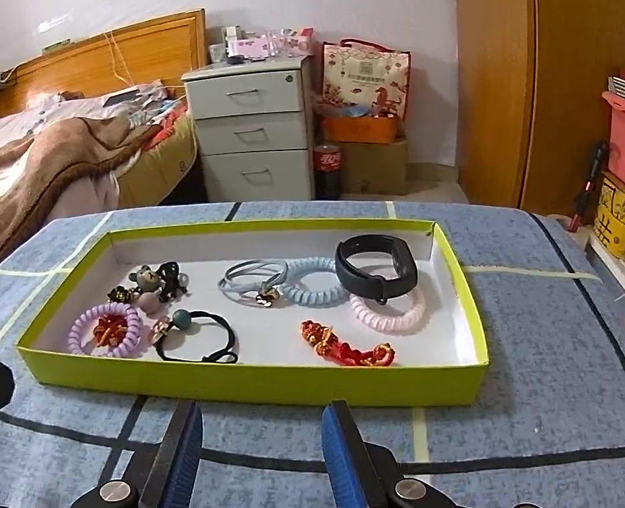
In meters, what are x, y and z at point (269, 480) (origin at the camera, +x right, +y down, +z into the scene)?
(-0.017, 0.102, 0.164)

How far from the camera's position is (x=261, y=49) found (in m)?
1.43

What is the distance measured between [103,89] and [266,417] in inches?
74.70

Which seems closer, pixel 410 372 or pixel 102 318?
pixel 410 372

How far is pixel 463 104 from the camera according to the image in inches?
59.15

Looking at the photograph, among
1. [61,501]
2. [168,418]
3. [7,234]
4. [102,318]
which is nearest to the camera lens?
[61,501]

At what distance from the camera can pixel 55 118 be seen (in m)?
1.39

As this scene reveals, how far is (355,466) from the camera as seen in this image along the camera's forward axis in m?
0.08

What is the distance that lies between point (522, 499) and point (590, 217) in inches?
40.68

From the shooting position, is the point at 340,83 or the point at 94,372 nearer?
the point at 94,372

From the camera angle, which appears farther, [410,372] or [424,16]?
[424,16]

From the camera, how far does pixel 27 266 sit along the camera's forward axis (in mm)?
346

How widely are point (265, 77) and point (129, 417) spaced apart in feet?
3.96

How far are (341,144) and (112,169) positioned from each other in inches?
34.83

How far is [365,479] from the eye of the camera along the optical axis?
0.08 meters

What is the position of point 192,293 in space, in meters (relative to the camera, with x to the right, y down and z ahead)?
(-0.087, 0.028, 0.289)

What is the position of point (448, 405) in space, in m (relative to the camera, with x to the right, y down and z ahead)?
(0.074, 0.077, 0.197)

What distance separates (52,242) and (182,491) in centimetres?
40.7

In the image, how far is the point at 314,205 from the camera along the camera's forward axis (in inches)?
15.85

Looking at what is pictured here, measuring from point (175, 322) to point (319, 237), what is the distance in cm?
12.8

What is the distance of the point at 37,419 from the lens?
0.615 ft

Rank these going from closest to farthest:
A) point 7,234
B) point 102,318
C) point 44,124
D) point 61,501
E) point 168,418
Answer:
point 61,501, point 168,418, point 102,318, point 7,234, point 44,124

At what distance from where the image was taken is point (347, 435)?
0.316ft
